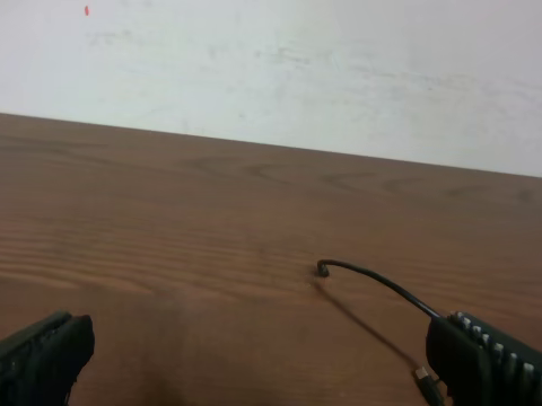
> Camera distance of the point at (149, 183), in cm?
46 centimeters.
> In terms of distance to the camera, which is greater: the point at (151, 235) or the point at (215, 376)?
The point at (151, 235).
> closest to cam between the point at (507, 274) and the point at (217, 50)?
The point at (507, 274).
> Checking: how far is the point at (536, 367) from my camera right now, in cm?
7 centimeters.
> Distance of the point at (425, 24) from camera < 80 centimeters? (yes/no)
Yes.
> How far is the point at (215, 376) located from the point at (425, 24), in cm?
55 centimeters.
